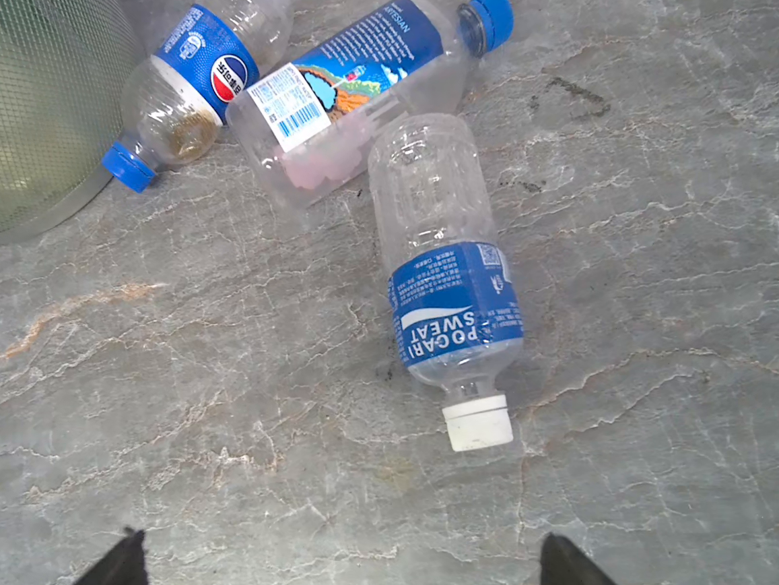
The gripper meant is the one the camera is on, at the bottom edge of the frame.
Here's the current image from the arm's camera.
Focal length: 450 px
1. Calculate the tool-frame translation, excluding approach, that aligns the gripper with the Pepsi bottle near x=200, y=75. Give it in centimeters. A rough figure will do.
left 9 cm, up 8 cm
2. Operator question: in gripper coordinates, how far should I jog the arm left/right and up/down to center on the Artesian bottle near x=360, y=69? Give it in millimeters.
right 13 mm, up 82 mm
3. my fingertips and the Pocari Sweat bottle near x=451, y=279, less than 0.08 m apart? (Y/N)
N
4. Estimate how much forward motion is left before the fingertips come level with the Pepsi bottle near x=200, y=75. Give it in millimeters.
253 mm
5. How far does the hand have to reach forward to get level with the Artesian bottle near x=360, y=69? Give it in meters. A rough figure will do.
0.21 m
